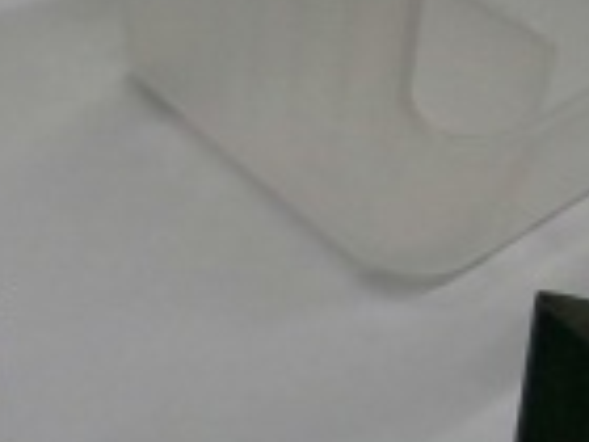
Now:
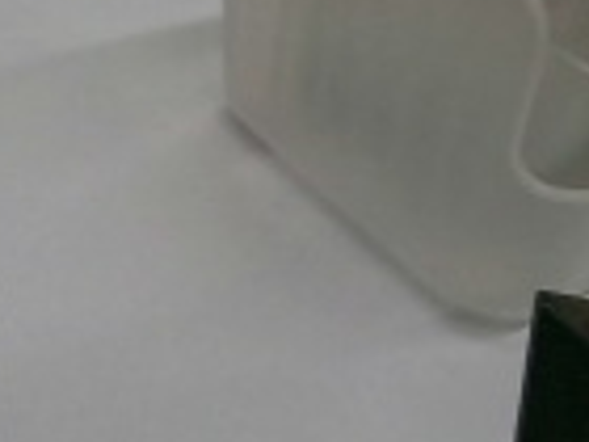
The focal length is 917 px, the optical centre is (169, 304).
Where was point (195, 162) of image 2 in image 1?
[101, 131]
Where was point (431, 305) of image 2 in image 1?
[350, 266]
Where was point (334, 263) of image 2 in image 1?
[247, 229]
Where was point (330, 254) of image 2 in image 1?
[243, 220]
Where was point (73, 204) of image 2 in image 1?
out of view
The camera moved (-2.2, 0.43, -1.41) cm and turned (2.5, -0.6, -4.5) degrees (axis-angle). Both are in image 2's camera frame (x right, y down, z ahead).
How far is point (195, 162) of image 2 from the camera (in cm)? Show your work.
In image 1: (101, 131)
Lens distortion: small
Without the rotation = (101, 131) rotated by (-2.5, 0.6, 4.5) degrees = (123, 168)
Shift in x = 123 − 195 = -72 px
Pixels from centre = 123 − 169 = -46 px
Depth = (focal length × move right − pixels from centre × move ahead) ÷ shift = (917 × (-2.2) − (-46) × (-1.41)) ÷ (-72) = (-2017.4 − 64.86) ÷ (-72) = -2082.26 ÷ (-72) = 28.9 cm
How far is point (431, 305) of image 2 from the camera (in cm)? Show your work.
In image 1: (350, 266)
Lens distortion: small
Without the rotation = (350, 266) rotated by (-2.5, 0.6, 4.5) degrees = (361, 321)
Shift in x = 361 − 431 = -70 px
Pixels from centre = 361 − 169 = 192 px
Depth = (focal length × move right − pixels from centre × move ahead) ÷ shift = (917 × (-2.2) − 192 × (-1.41)) ÷ (-70) = (-2017.4 − (-270.72)) ÷ (-70) = -1746.68 ÷ (-70) = 25.0 cm
